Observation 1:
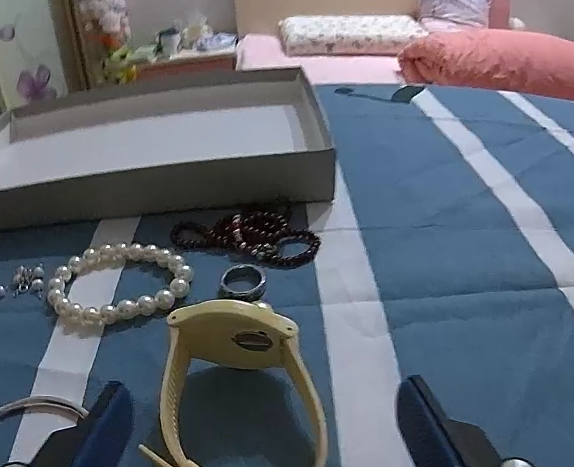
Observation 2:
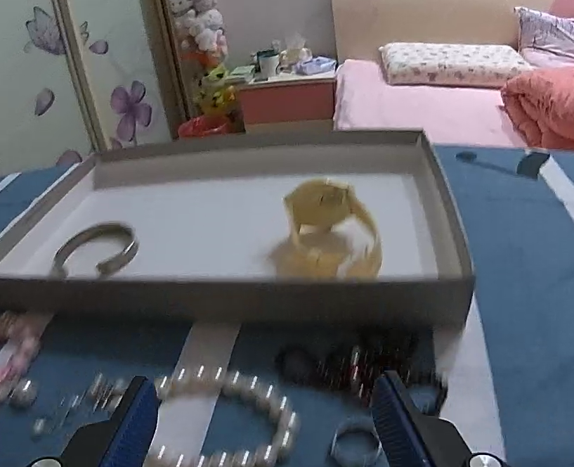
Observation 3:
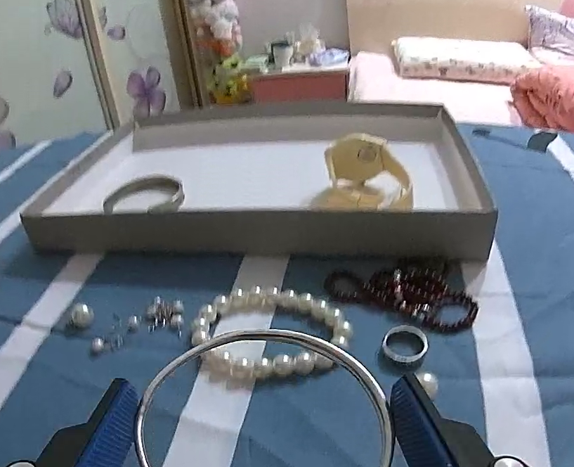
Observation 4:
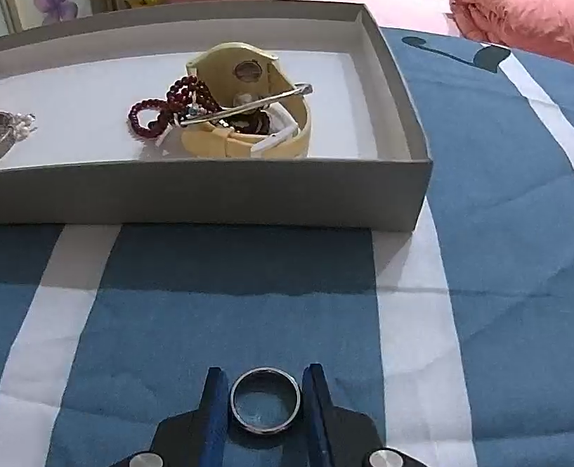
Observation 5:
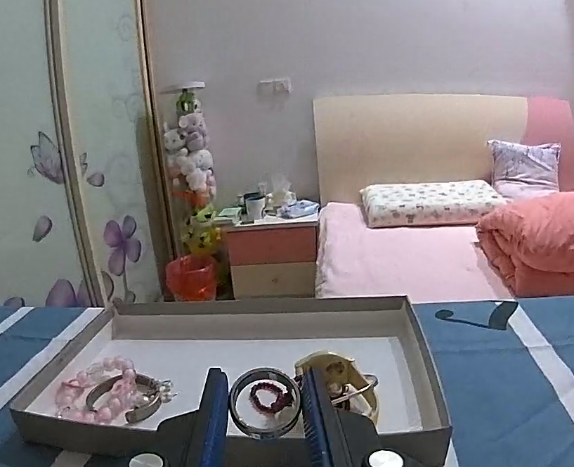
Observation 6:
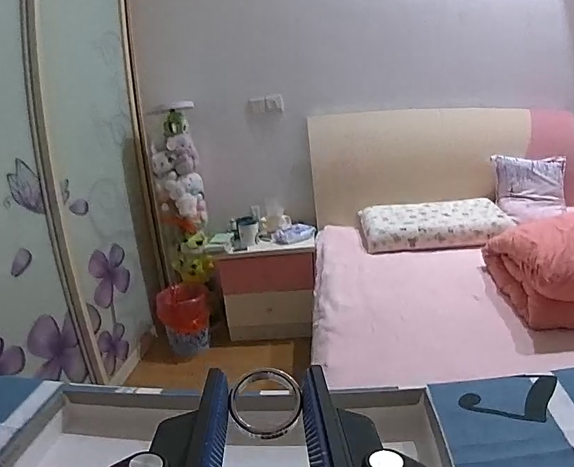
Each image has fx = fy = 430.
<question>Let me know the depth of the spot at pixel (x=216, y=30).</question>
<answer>2.087 m</answer>
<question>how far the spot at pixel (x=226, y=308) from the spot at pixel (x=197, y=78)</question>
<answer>1.194 m</answer>
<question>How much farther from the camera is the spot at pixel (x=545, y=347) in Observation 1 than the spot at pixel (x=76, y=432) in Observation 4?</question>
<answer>0.055 m</answer>
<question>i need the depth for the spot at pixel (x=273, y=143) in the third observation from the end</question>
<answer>0.173 m</answer>
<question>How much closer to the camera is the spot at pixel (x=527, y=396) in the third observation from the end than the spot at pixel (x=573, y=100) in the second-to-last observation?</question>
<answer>1.909 m</answer>
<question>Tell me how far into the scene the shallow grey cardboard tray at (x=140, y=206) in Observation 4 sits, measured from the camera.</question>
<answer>0.165 m</answer>
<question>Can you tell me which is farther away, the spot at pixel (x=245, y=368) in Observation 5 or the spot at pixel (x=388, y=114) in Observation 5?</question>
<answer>the spot at pixel (x=388, y=114) in Observation 5</answer>
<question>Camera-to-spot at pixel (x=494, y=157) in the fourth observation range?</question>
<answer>0.214 m</answer>
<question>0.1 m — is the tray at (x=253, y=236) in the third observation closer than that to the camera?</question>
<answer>nope</answer>
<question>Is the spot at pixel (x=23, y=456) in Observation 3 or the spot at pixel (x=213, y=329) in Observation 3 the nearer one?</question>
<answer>the spot at pixel (x=23, y=456) in Observation 3</answer>
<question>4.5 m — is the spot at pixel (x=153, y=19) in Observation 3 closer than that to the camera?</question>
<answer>yep</answer>
